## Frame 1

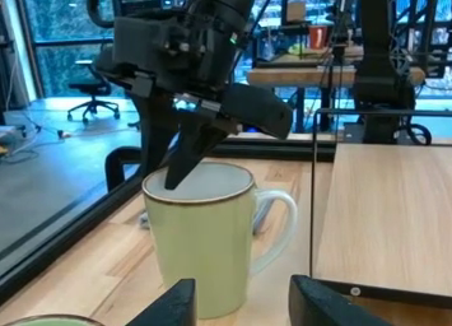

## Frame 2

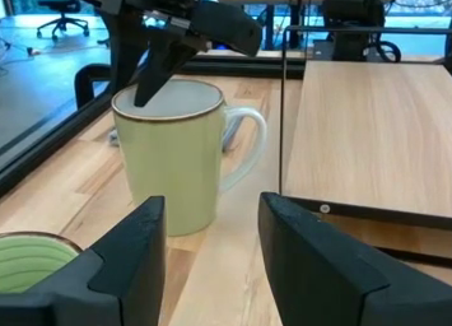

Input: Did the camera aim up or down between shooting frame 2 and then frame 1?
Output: up
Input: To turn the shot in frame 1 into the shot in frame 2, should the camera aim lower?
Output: yes
